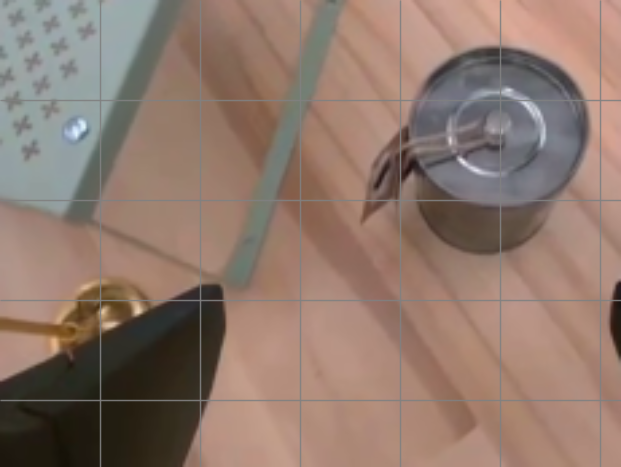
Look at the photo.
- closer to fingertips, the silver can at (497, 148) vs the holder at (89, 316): silver can
